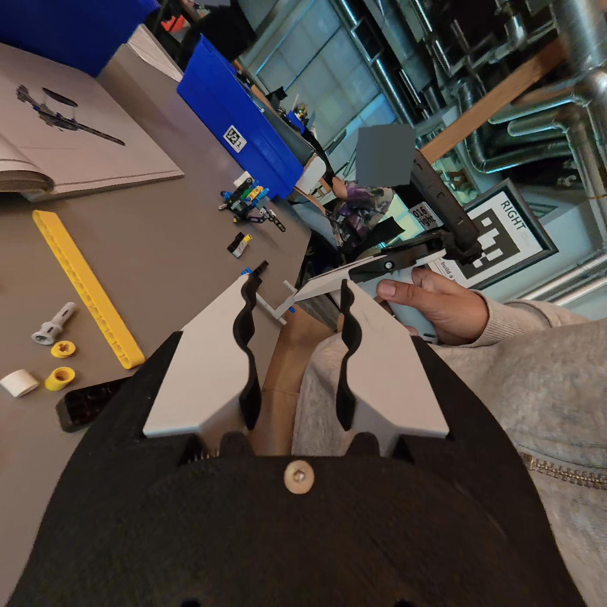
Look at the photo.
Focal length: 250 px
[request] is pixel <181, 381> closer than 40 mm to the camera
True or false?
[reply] False
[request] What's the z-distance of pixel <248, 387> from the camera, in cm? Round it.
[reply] Pixel <248, 387> sits about 7 cm away.
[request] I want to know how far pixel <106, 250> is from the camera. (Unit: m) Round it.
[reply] Its depth is about 0.17 m.
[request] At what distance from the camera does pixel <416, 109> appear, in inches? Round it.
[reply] It's 189 in away.
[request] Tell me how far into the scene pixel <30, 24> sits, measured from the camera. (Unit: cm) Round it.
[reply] About 20 cm from the camera.
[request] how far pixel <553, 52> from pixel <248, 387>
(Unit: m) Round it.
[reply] roughly 3.63 m
